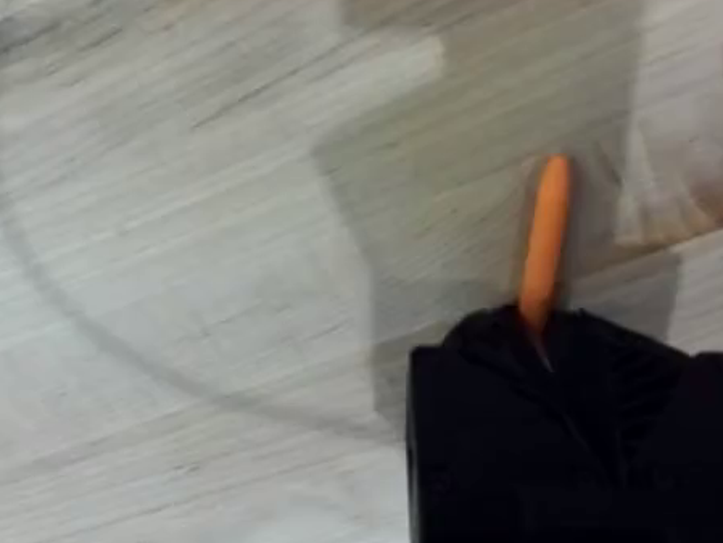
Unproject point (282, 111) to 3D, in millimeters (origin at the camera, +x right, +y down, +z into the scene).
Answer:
(-24, -49, 182)

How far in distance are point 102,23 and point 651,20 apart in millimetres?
159

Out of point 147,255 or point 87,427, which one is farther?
point 87,427

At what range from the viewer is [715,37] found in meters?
0.168

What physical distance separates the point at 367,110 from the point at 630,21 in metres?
0.081

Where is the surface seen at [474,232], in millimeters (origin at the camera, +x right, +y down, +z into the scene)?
(38, -13, 194)

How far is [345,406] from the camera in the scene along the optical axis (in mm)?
223

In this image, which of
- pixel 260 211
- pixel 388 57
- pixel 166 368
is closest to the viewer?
pixel 388 57

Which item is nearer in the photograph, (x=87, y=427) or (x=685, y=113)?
(x=685, y=113)

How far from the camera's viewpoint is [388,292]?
0.668 ft

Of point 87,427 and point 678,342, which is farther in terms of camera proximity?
point 87,427

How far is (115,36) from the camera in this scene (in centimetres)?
17.6

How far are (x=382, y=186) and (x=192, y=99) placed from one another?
0.063m

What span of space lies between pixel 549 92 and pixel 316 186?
3.07 inches

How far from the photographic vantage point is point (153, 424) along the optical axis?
229 millimetres

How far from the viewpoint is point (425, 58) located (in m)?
0.174

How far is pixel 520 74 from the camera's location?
17.4cm

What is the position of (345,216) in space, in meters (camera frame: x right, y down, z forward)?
(-0.005, -0.018, 0.194)

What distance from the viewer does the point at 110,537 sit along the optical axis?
9.92 inches

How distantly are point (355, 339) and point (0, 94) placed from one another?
134mm

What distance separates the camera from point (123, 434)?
0.231 metres

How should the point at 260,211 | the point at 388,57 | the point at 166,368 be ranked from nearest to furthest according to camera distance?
the point at 388,57 < the point at 260,211 < the point at 166,368

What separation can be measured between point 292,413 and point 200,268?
0.214 feet
